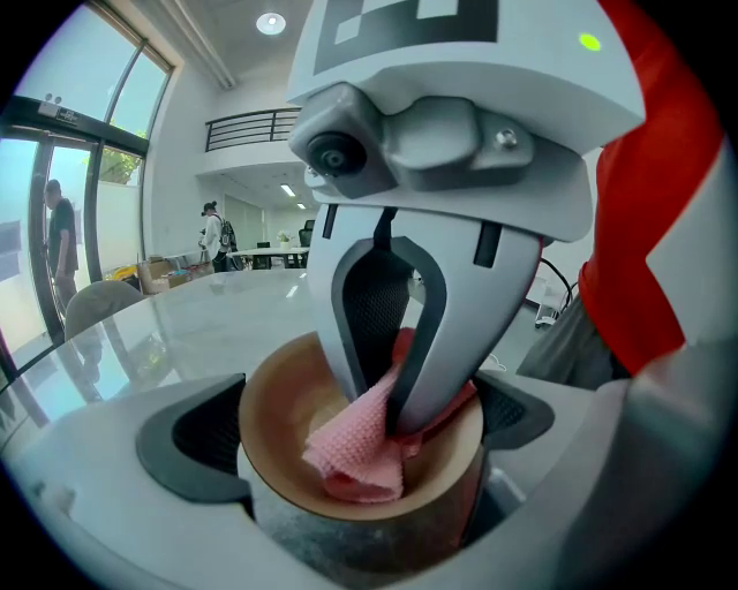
Question: How much distance separates the camera from pixel x=336, y=293?
Answer: roughly 10.1 centimeters

Question: In three-dimensional space, how far apart are pixel x=368, y=163 and pixel x=211, y=331?
Answer: roughly 28.2 centimeters

Question: Report the depth value at pixel x=290, y=206.
Answer: roughly 430.4 centimeters

Question: I'd like to know which is nearer the camera: pixel x=505, y=277 or pixel x=257, y=325.
Answer: pixel x=505, y=277

Question: How far off is pixel x=444, y=289 from whoever took this picture?
Answer: roughly 7.1 centimeters

Question: From this vantage point, how far off is pixel x=368, y=163?
Answer: roughly 6.2 centimeters

